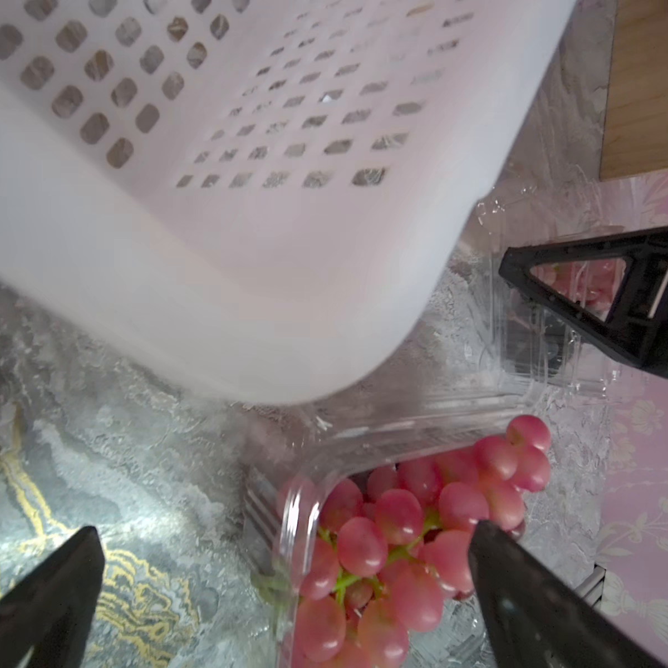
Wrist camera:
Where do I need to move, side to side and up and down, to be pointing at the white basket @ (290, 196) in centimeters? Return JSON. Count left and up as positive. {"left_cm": 0.0, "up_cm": 7.4}
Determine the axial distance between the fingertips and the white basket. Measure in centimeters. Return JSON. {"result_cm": 3.0}
